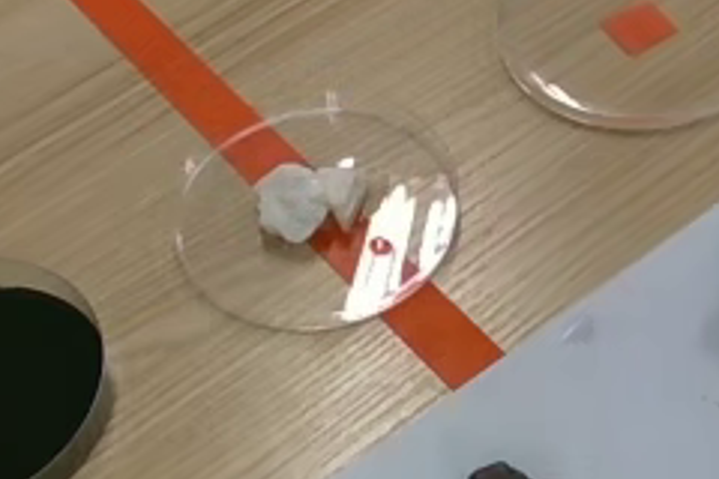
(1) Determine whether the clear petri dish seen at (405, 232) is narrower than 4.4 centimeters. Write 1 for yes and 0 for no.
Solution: 0
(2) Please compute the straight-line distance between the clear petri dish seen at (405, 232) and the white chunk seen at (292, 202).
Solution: approximately 3.7 centimeters
